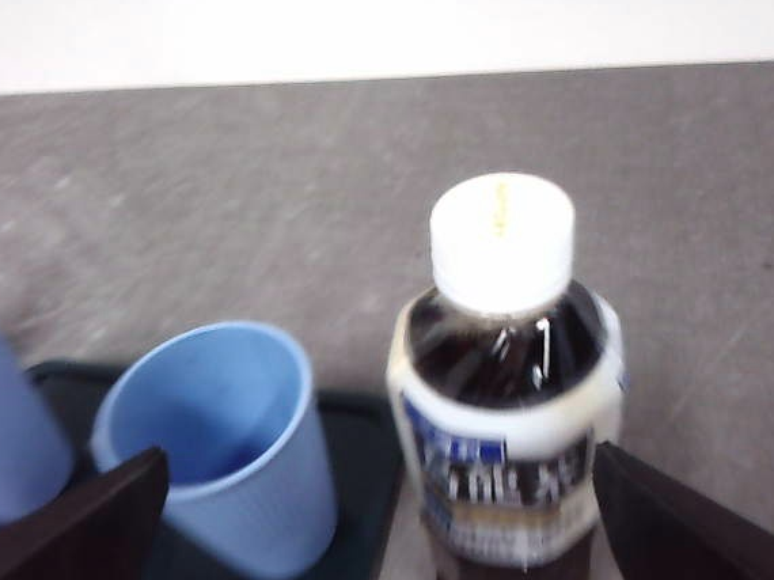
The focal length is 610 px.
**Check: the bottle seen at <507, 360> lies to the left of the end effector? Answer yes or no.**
No.

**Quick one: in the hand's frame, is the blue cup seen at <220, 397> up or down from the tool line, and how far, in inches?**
Down 2.5 inches.

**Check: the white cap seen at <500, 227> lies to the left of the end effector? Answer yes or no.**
No.

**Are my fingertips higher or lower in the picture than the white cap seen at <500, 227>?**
Lower.

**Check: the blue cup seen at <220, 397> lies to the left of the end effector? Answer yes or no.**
Yes.

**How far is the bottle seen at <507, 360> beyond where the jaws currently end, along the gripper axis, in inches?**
0.9 inches.

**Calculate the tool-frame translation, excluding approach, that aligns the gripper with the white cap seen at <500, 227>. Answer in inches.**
Right 1.0 inches, up 1.7 inches.

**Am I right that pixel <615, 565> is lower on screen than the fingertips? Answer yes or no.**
Yes.

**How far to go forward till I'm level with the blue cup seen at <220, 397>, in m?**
0.146 metres.

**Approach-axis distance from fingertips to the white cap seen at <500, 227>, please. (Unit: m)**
0.024 metres.

